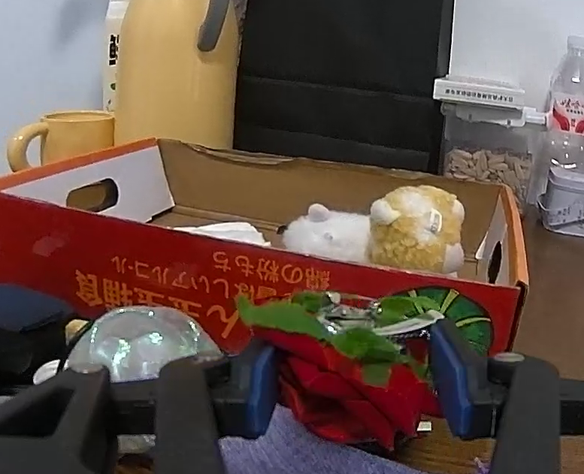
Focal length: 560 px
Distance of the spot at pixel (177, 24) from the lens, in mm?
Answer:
Somewhere near 546 mm.
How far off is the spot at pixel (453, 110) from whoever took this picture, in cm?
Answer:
Somewhere near 57.5 cm.
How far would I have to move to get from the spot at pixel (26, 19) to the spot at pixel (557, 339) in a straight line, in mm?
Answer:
Roughly 1048 mm in a straight line.
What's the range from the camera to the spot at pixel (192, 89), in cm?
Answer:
The spot at pixel (192, 89) sits about 57.1 cm away.
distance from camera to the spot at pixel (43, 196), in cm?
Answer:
The camera is 37.9 cm from the spot at pixel (43, 196).
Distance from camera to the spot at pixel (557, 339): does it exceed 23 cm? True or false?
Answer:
true
